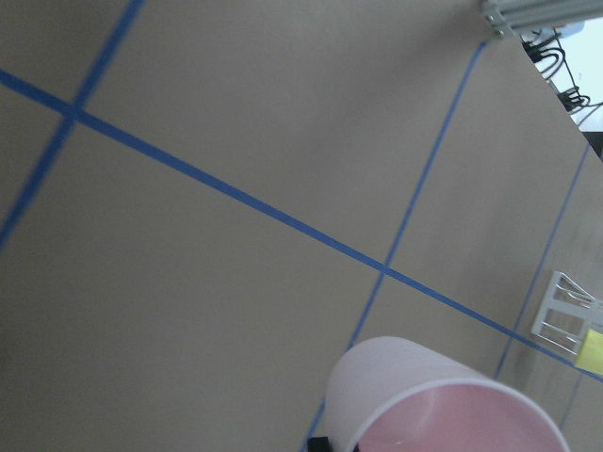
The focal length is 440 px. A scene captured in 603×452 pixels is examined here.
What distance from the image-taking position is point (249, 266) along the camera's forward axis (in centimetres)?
45.0

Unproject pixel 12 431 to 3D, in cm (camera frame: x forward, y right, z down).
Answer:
(34.9, -23.2, 16.3)

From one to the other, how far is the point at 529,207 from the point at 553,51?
11.25 inches

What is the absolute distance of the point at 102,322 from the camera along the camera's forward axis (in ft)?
1.231

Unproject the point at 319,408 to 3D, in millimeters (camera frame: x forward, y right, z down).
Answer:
(545, 22, 223)

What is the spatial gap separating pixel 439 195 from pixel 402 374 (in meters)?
0.482

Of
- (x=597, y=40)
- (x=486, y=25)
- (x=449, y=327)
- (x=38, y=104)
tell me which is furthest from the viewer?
(x=597, y=40)

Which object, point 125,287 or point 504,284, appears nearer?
point 125,287

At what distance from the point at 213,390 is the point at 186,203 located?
0.196m

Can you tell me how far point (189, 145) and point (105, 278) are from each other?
13.6 cm

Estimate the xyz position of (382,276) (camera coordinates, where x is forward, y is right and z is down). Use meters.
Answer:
(0.569, 0.104, 0.062)

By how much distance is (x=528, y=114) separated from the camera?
70.2cm

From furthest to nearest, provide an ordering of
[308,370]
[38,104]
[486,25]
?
[486,25]
[308,370]
[38,104]

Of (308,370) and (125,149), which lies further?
(308,370)

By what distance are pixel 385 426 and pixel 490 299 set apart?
0.598 m

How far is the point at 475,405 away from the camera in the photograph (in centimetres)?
18.6

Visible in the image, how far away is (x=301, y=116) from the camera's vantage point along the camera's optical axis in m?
0.455

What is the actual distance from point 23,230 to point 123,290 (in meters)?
0.092

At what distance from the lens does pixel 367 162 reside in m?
0.520

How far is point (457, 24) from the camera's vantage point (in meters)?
0.570

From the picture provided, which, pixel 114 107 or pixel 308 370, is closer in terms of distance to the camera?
pixel 114 107

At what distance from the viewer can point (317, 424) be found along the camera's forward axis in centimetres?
54.7

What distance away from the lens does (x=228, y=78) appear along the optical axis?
0.403 metres
